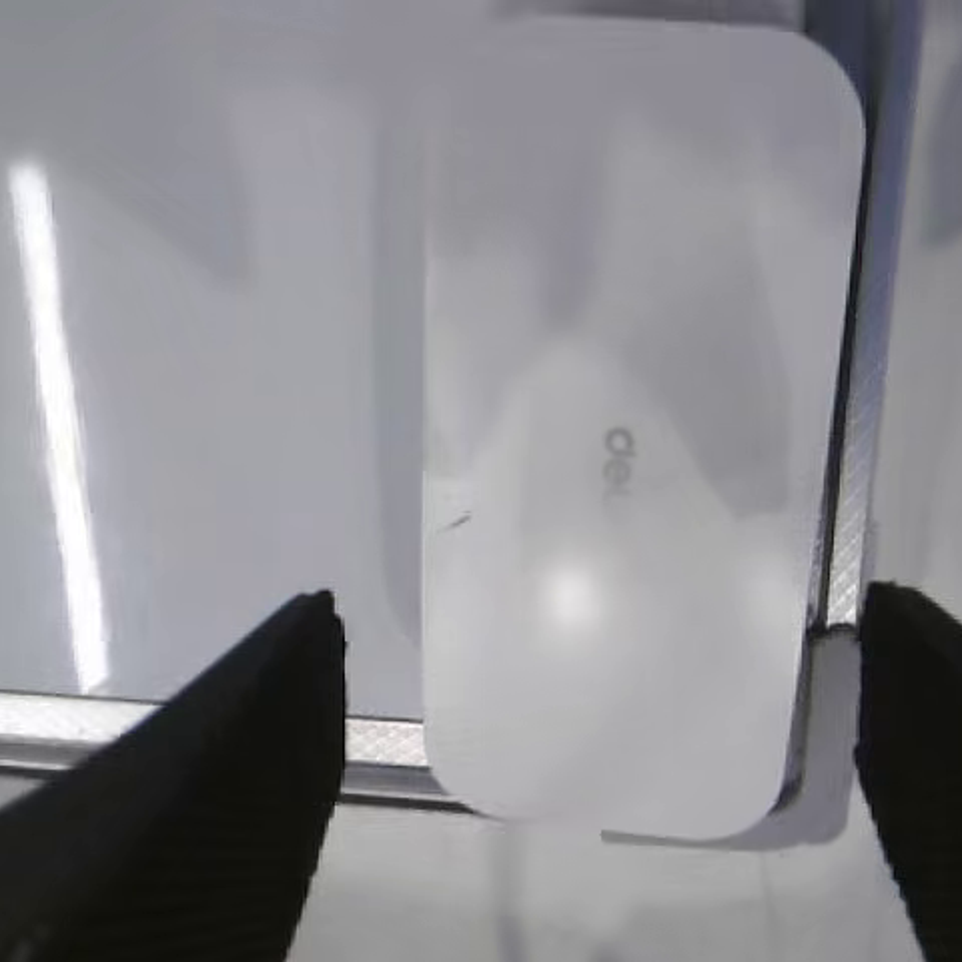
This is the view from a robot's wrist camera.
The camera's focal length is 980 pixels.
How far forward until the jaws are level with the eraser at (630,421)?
0.045 metres
